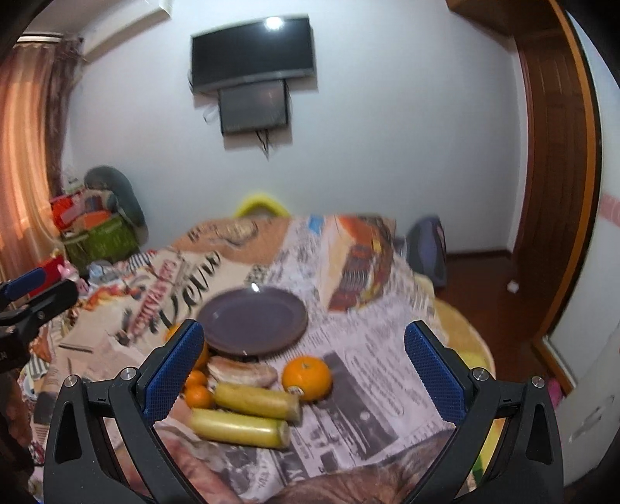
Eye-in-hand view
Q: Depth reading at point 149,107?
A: 1.13 m.
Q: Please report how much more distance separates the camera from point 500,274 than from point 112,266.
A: 0.73 m.
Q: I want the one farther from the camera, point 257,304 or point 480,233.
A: Point 480,233.
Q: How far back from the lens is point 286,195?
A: 1.44 m.
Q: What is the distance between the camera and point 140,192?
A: 1.38 m.
